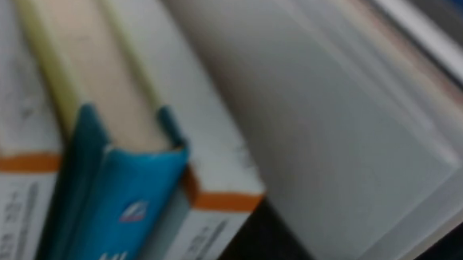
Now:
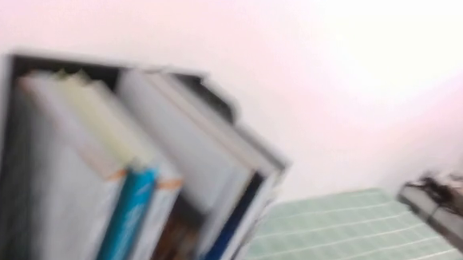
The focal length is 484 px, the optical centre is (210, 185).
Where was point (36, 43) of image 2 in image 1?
out of view
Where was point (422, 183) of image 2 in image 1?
out of view
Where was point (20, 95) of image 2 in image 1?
out of view
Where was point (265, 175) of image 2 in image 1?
out of view
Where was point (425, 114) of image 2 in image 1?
out of view
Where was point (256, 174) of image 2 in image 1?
out of view
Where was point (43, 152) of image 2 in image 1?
out of view
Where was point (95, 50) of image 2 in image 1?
out of view
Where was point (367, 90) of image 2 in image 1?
out of view
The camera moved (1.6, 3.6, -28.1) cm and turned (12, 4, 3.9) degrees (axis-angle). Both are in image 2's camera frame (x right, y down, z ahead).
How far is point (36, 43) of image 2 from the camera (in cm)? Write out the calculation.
In image 1: out of view, so can't triangulate
Depth: about 50.9 cm
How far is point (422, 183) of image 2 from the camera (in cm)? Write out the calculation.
In image 1: out of view, so can't triangulate
Depth: about 119.6 cm
